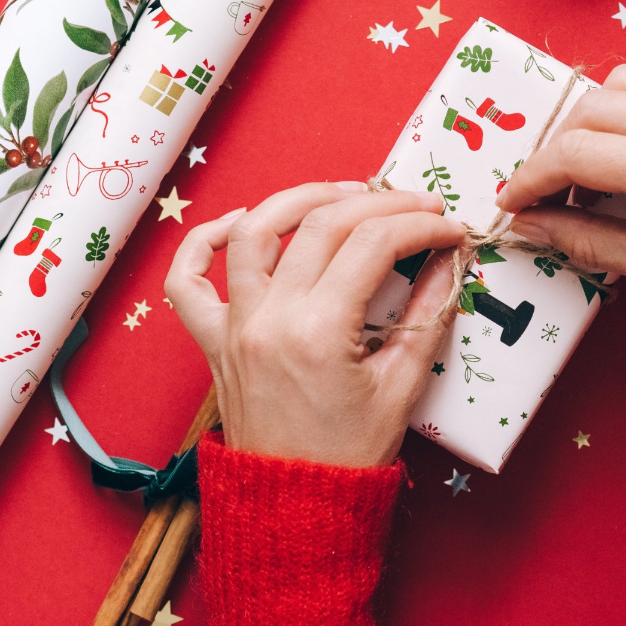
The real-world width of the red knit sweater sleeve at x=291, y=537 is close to 3 in.
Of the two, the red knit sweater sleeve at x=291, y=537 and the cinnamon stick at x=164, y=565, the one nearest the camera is the red knit sweater sleeve.
